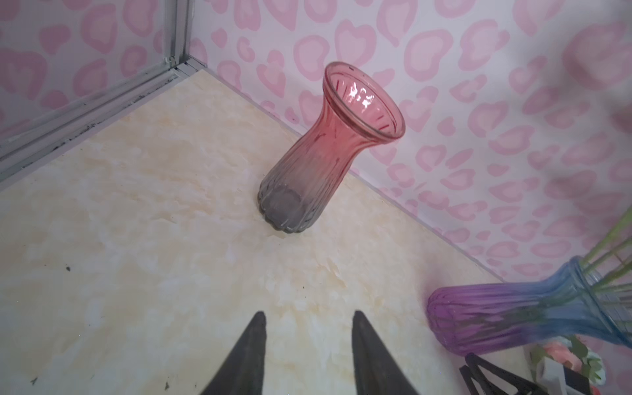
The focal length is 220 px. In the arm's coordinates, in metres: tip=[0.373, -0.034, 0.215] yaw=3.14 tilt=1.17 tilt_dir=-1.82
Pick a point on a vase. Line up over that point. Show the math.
Vase: at (360, 119)
Going straight down, the gripper lands at: (211, 355)
Error right in the picture: about 0.048 m
Error up in the picture: about 0.149 m
Picture right, in the arm's axes = (cos(yaw), sin(yaw)) = (cos(3.14), sin(3.14)) = (-1.000, 0.002)
Picture up, in the arm's axes = (-sin(yaw), cos(yaw)) = (-0.002, -1.000)
Move = error right * picture right + error up * picture up = 0.048 * (-1.000, 0.002) + 0.149 * (-0.002, -1.000) = (-0.048, -0.149) m
Goal = tip + move = (0.373, -0.034) + (-0.048, -0.149) = (0.325, -0.183) m
Distance to move = sqrt((-0.048)^2 + (-0.149)^2) = 0.157 m
Already lined up (within 0.02 m)? 0.157 >= 0.02, so no
